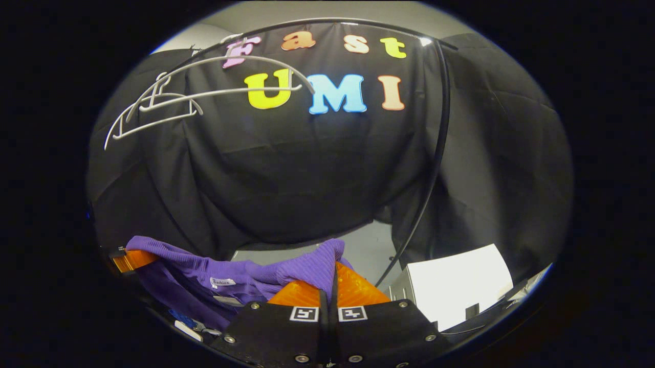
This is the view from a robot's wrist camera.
Q: Looking at this photo, what's the depth of point (355,167), in mm?
A: 1147 mm.
Q: Looking at this photo, what's the depth of point (346,83), in mm?
A: 828 mm.
Q: Looking at this photo, what's the depth of point (340,288), in mm?
A: 92 mm.
Q: Looking at this photo, what's the depth of point (444,279), in mm?
A: 391 mm.
Q: Looking at this photo, what's the depth of point (397,78), in mm?
A: 796 mm.
Q: Looking at this photo, what's the depth of point (249,122), in mm?
A: 889 mm.
Q: In this picture, how far from the camera is point (405,125), in mm?
A: 975 mm.
Q: Between point (355,167) and point (397,78), how far is it, in mm?
A: 801 mm.
